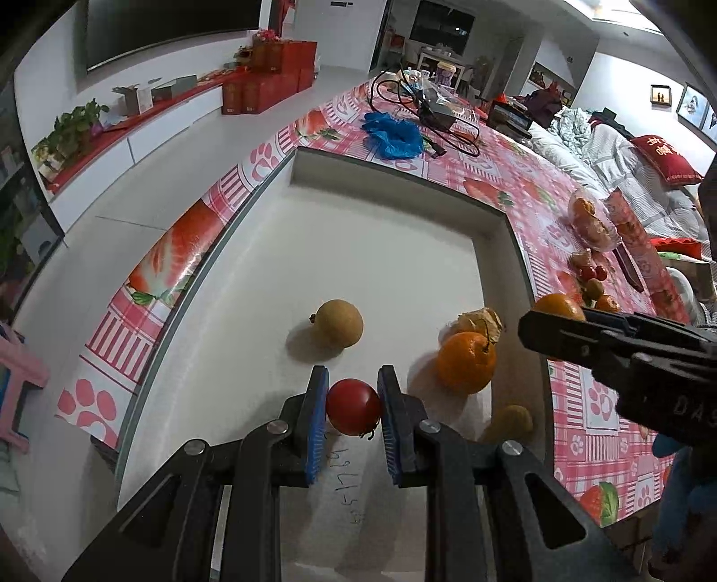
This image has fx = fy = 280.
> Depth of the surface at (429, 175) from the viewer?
299 mm
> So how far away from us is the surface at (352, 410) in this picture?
103 mm
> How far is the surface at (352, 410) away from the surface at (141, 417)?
93 mm
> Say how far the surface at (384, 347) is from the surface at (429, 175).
241 mm
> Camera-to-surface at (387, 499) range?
112 mm
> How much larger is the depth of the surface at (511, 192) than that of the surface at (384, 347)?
171 mm
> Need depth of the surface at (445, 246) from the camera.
223 mm
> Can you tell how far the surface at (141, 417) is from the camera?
85 mm
